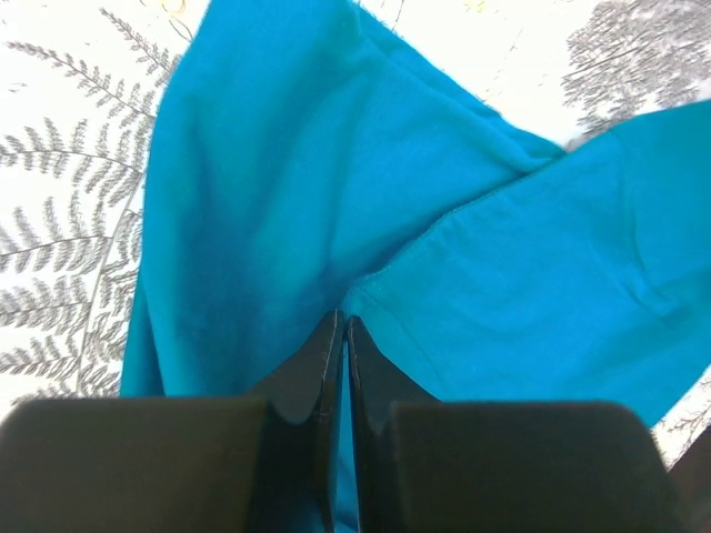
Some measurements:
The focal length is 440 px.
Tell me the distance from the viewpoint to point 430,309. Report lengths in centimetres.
18.2 cm.
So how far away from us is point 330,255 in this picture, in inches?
6.4 in.
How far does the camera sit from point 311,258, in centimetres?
15.9 cm.
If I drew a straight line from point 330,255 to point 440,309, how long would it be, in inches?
2.1 in.
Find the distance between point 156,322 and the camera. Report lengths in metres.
0.134 m.
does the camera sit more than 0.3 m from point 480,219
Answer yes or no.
No.
